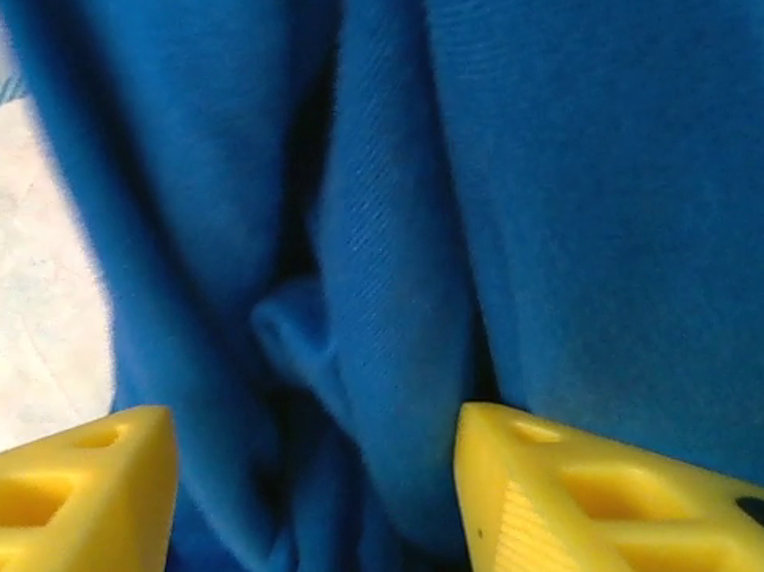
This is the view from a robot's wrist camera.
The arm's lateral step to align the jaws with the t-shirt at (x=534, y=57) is 0.02 m right.
